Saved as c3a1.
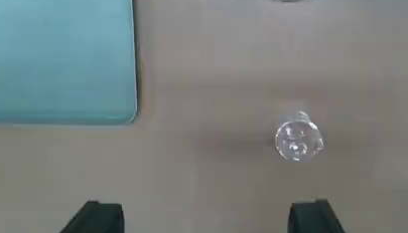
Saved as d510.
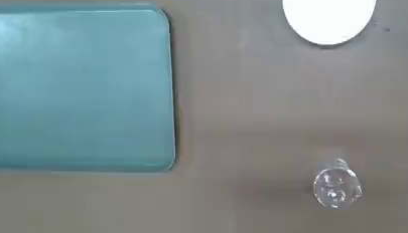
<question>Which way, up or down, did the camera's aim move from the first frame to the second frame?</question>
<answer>Up</answer>
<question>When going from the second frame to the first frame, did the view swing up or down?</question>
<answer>Down</answer>
